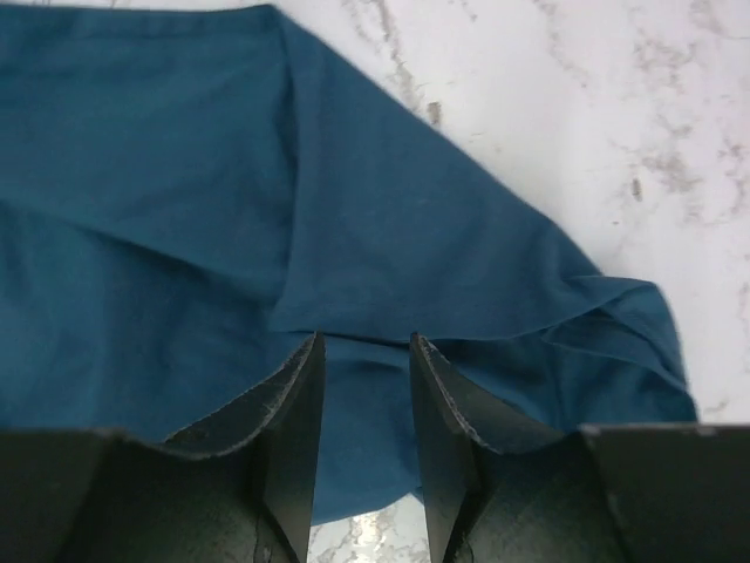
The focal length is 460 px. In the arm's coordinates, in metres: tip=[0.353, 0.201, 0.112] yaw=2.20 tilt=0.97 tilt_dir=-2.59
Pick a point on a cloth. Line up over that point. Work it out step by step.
Cloth: at (219, 196)
Spot straight below the gripper: (351, 340)
Offset right in the picture ≈ -0.065 m
Offset up in the picture ≈ 0.072 m
Picture right, in the arm's axes = (cos(yaw), sin(yaw)) = (cos(2.20), sin(2.20)) = (-0.589, 0.808)
Picture up, in the arm's axes = (-sin(yaw), cos(yaw)) = (-0.808, -0.589)
Move = offset right × picture right + offset up × picture up = -0.065 × (-0.589, 0.808) + 0.072 × (-0.808, -0.589) = (-0.020, -0.095) m
Target = tip + move = (0.353, 0.201) + (-0.020, -0.095) = (0.333, 0.106) m
Length of the move = √((-0.020)² + (-0.095)²) = 0.097 m
Lined up already (within 0.02 m)? 0.097 ≥ 0.02, so no
